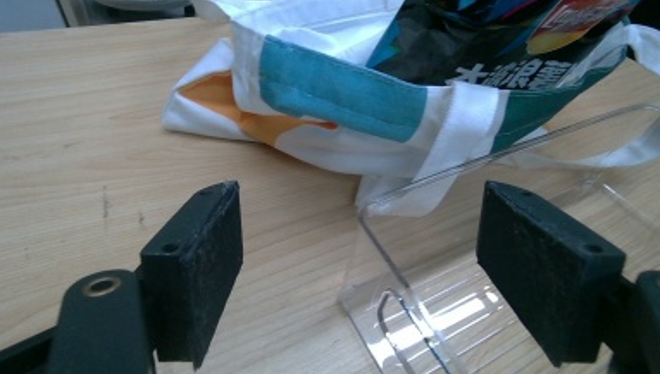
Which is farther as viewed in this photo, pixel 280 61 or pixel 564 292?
pixel 280 61

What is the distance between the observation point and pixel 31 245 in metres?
0.220

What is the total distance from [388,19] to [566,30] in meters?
0.197

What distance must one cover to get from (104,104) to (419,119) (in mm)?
275

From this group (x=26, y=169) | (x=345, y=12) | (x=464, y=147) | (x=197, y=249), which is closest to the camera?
(x=197, y=249)

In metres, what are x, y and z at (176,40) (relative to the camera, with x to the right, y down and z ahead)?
(-0.171, -0.163, 0.409)

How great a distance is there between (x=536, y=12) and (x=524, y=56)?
3.8cm

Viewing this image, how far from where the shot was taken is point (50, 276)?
20.8 cm

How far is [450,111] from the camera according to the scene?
0.588ft

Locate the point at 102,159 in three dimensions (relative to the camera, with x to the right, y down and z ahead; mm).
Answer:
(-170, -21, 274)

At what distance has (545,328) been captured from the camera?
0.254 ft

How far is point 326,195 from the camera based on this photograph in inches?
10.83

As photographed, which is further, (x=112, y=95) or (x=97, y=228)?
(x=112, y=95)

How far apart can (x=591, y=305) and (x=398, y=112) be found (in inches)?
5.39

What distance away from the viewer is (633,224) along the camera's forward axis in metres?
0.293

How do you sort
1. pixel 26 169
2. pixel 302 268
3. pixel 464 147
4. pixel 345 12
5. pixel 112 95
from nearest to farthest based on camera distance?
1. pixel 464 147
2. pixel 302 268
3. pixel 26 169
4. pixel 112 95
5. pixel 345 12

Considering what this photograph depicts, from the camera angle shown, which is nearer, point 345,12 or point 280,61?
point 280,61

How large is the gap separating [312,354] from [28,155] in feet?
0.824

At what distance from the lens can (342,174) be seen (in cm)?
29.1

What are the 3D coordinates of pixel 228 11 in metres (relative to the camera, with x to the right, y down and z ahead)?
(-0.078, -0.135, 0.283)

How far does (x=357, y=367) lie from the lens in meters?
0.195

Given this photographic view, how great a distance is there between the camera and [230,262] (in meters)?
0.090

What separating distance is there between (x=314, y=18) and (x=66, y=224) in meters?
0.270
